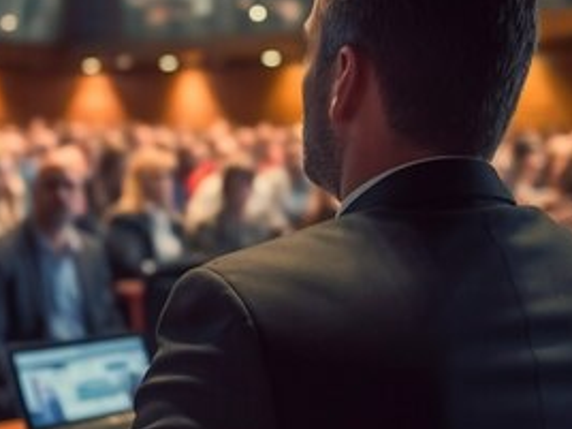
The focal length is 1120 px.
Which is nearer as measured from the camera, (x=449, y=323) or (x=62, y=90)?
(x=449, y=323)

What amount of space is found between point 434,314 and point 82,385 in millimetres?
2306

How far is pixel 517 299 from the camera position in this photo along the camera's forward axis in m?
1.12

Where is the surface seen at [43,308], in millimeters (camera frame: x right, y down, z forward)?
(-1049, 407, 4821)

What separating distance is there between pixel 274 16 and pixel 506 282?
1769 cm

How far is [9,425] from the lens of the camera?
10.8 ft

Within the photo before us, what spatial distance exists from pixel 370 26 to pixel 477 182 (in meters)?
0.19

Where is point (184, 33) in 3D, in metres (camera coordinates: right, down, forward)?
(-1.81, -3.24, 19.81)

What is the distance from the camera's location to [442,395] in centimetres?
104

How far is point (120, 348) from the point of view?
333 cm

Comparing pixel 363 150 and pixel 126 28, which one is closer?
pixel 363 150

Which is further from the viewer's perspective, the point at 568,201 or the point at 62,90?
the point at 62,90

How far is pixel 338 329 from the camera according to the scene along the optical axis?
3.29ft

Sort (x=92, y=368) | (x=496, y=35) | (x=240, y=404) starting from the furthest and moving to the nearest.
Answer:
(x=92, y=368) > (x=496, y=35) > (x=240, y=404)

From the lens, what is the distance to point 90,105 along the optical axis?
857 inches

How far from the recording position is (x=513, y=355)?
43.3 inches

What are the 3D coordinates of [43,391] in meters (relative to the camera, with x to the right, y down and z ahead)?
(-0.67, 0.49, 3.10)

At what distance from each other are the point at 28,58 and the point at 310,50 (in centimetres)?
2050

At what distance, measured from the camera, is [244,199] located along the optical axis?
6.62 m

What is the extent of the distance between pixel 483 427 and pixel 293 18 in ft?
57.3

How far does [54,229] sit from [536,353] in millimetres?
4010

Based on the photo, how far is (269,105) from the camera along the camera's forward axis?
19.5 metres

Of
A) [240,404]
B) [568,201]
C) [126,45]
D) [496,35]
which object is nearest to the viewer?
[240,404]
